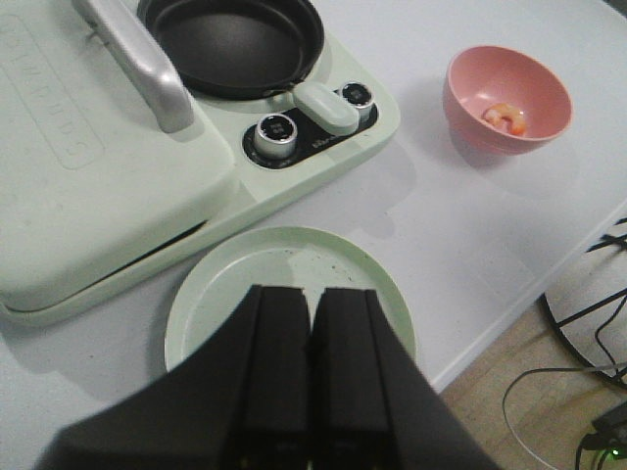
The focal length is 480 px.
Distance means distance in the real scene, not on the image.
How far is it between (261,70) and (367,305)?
0.372m

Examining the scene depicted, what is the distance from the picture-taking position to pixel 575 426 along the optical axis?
3.987ft

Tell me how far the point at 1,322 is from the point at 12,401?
0.189 ft

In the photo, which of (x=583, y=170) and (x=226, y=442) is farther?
(x=583, y=170)

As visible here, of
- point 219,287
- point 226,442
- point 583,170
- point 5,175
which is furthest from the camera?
point 583,170

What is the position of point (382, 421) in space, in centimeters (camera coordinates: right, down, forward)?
(1.0, 3.1, 7.1)

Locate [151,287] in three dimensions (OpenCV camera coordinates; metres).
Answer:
(-0.127, 0.058, 0.376)

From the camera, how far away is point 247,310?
102 mm

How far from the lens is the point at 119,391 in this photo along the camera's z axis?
33.5 centimetres

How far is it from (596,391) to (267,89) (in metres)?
1.302

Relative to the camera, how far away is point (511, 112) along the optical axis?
0.540 metres

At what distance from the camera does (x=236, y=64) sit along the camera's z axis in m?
0.441

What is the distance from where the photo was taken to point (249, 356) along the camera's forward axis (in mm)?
86

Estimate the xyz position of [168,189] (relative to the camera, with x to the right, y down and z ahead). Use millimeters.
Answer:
(-92, -15, 304)

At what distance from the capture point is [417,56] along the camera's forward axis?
592 millimetres

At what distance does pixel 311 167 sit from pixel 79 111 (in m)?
0.171

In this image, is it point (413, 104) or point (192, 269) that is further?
point (413, 104)

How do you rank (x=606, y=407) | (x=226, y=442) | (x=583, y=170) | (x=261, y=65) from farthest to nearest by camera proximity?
(x=606, y=407) → (x=583, y=170) → (x=261, y=65) → (x=226, y=442)

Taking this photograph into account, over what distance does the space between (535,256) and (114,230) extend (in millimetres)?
374

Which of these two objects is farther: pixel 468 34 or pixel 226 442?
pixel 468 34

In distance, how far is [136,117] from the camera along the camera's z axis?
0.322 m

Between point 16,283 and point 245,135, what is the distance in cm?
19.5

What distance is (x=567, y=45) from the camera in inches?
25.98
